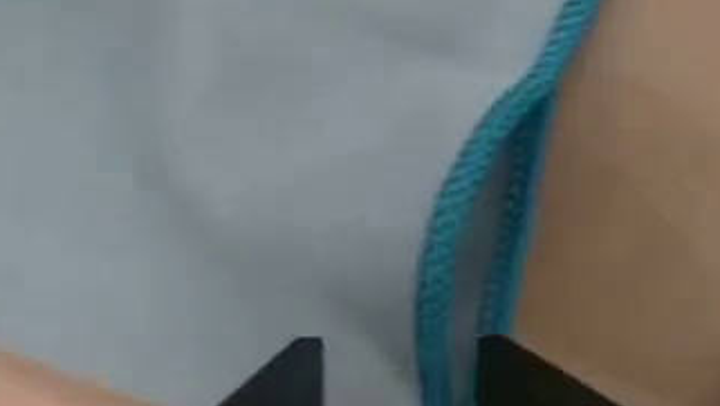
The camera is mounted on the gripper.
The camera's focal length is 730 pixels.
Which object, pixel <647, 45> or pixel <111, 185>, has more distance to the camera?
pixel <111, 185>

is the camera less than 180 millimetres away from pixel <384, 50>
yes

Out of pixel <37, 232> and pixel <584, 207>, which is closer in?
pixel <584, 207>

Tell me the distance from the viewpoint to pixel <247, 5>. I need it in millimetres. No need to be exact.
~150 millimetres

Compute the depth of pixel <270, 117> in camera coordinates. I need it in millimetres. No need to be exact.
~148 millimetres

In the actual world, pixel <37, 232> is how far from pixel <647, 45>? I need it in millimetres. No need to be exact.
~134 millimetres

